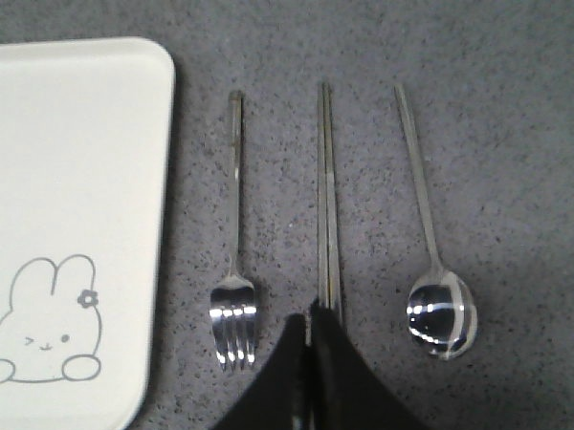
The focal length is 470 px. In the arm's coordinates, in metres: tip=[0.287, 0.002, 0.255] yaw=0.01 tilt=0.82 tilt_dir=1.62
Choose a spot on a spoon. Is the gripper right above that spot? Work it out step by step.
Spoon: at (441, 311)
Going straight down, the gripper lands at: (329, 401)
Offset right in the picture: about 0.062 m
Offset up in the picture: about 0.043 m
Picture right, in the arm's axes = (cos(yaw), sin(yaw)) = (cos(0.01), sin(0.01)) = (1.000, 0.010)
Picture up, in the arm's axes = (-sin(yaw), cos(yaw)) = (-0.010, 1.000)
Move = offset right * picture right + offset up * picture up = 0.062 * (1.000, 0.010) + 0.043 * (-0.010, 1.000) = (0.062, 0.044) m
Target = tip + move = (0.287, 0.002) + (0.062, 0.044) = (0.349, 0.046) m
Length of the move = sqrt(0.062^2 + 0.044^2) = 0.076 m
Lined up (within 0.02 m)? 0.076 >= 0.02, so no
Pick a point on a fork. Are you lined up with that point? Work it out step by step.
Fork: at (232, 311)
Going straight down, the gripper lands at: (329, 401)
Offset right in the picture: about -0.049 m
Offset up in the picture: about 0.044 m
Picture right, in the arm's axes = (cos(yaw), sin(yaw)) = (cos(0.01), sin(0.01)) = (1.000, 0.010)
Picture up, in the arm's axes = (-sin(yaw), cos(yaw)) = (-0.010, 1.000)
Move = offset right * picture right + offset up * picture up = -0.049 * (1.000, 0.010) + 0.044 * (-0.010, 1.000) = (-0.049, 0.044) m
Target = tip + move = (0.287, 0.002) + (-0.049, 0.044) = (0.238, 0.046) m
Length of the move = sqrt((-0.049)^2 + 0.044^2) = 0.066 m
Lined up (within 0.02 m)? 0.066 >= 0.02, so no
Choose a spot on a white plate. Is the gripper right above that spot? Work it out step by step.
White plate: at (86, 104)
Going straight down, the gripper lands at: (329, 401)
Offset right in the picture: about -0.156 m
Offset up in the picture: about 0.192 m
Picture right, in the arm's axes = (cos(yaw), sin(yaw)) = (cos(0.01), sin(0.01)) = (1.000, 0.010)
Picture up, in the arm's axes = (-sin(yaw), cos(yaw)) = (-0.010, 1.000)
Move = offset right * picture right + offset up * picture up = -0.156 * (1.000, 0.010) + 0.192 * (-0.010, 1.000) = (-0.158, 0.190) m
Target = tip + move = (0.287, 0.002) + (-0.158, 0.190) = (0.129, 0.192) m
Length of the move = sqrt((-0.158)^2 + 0.190^2) = 0.247 m
Lined up (within 0.02 m)? 0.247 >= 0.02, so no
